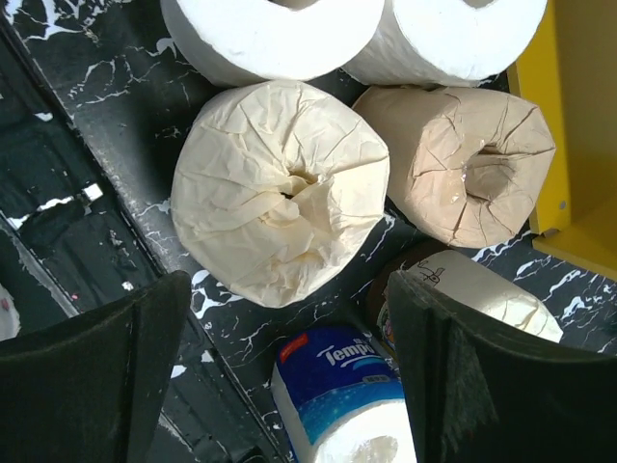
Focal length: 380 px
Does the end effector need a leftward or rightward shift to align with the white roll located at column 241, row 42?
Answer:
left
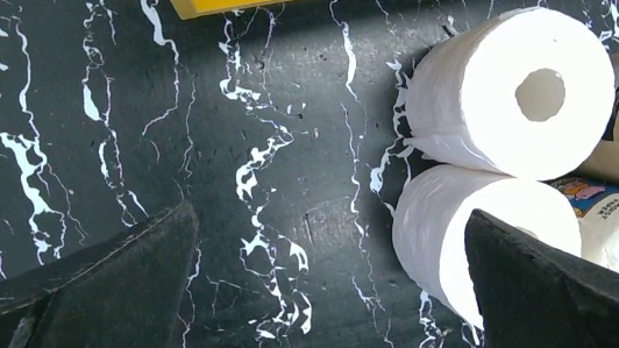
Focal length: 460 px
Does the end effector need a leftward or rightward shift to align with the white roll located at column 512, row 97?
Answer:
right
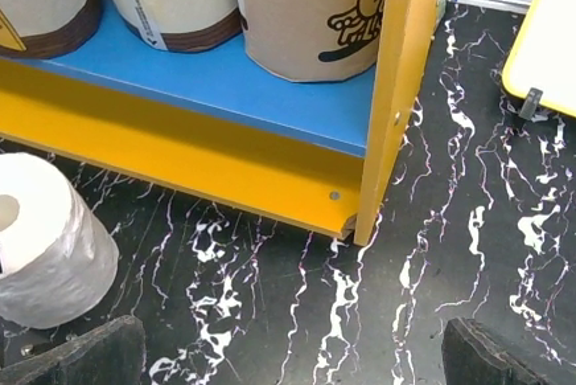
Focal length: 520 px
Does the end effector need a leftward or rightward shift to align with the cream paper-wrapped roll located at column 24, row 1?
Answer:
left
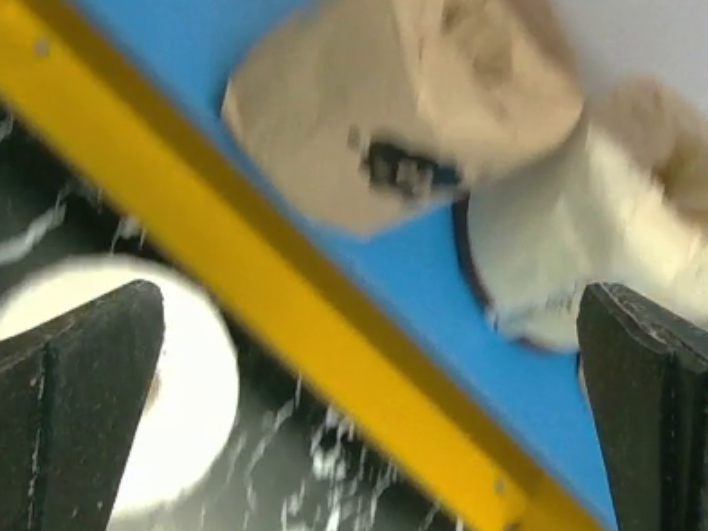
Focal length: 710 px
Does the end effector need a leftward or rightward shift to align with the cream-wrapped roll located at column 645, row 206?
Answer:
right
